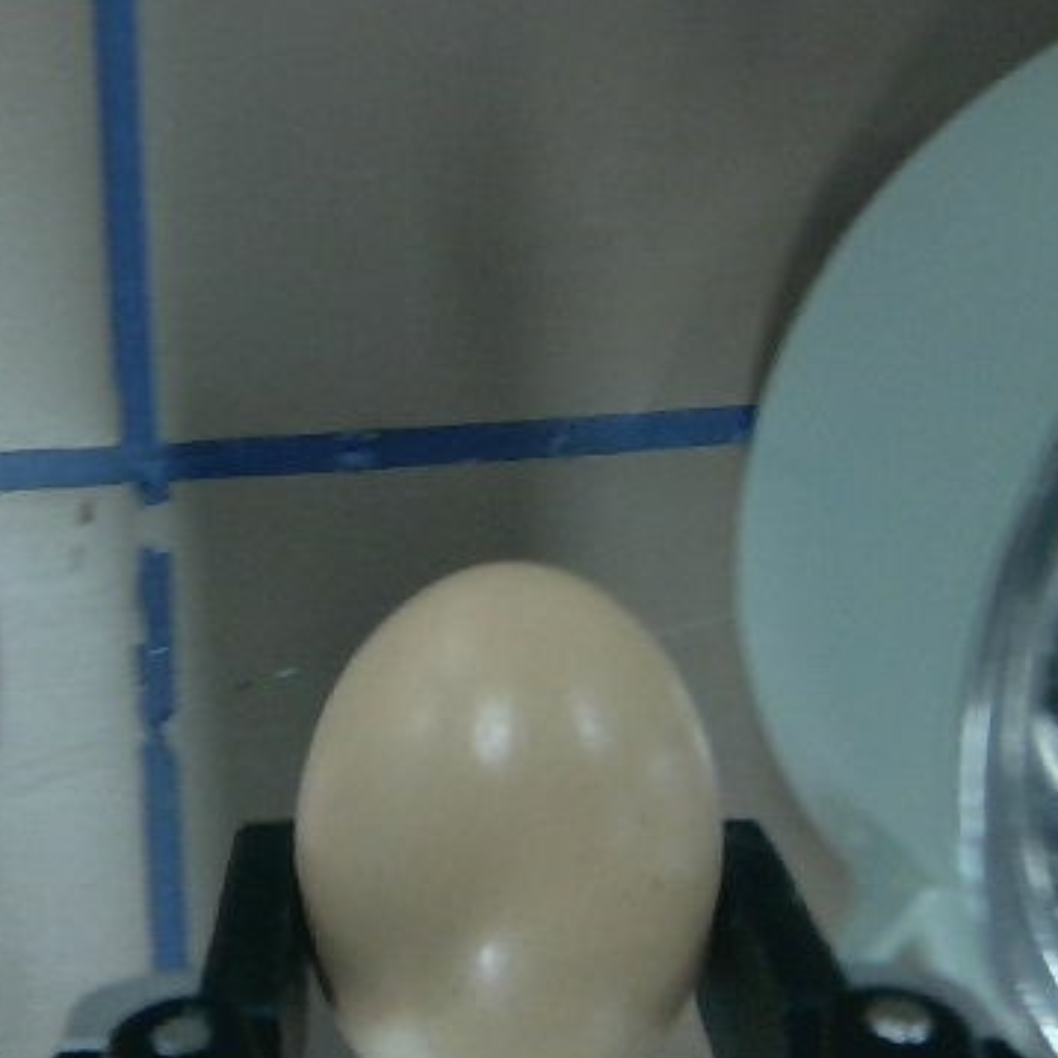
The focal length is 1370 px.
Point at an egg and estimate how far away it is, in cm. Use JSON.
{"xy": [509, 823], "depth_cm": 13.1}
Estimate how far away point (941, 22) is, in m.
0.33
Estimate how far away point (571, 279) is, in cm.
33.4
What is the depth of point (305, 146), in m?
0.33
